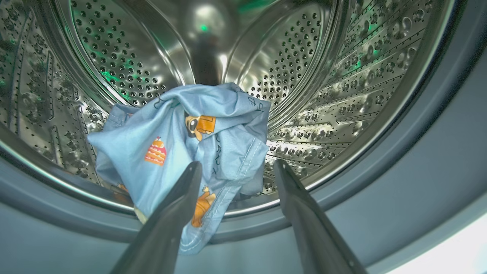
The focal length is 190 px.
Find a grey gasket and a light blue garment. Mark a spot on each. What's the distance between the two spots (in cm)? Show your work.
Grey gasket: at (437, 182), depth ≈ 10.4 cm
Light blue garment: at (179, 152), depth ≈ 12.7 cm
Gap in the image plane ≈ 15.9 cm
Depth gap = 12.7 − 10.4 = 2.3 cm
Distance = √(gap in the image plane² + depth gap²) = √(15.9² + 2.3²) = 16.1 cm
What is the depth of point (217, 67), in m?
0.356
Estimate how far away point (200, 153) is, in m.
0.138
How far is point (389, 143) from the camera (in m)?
0.135
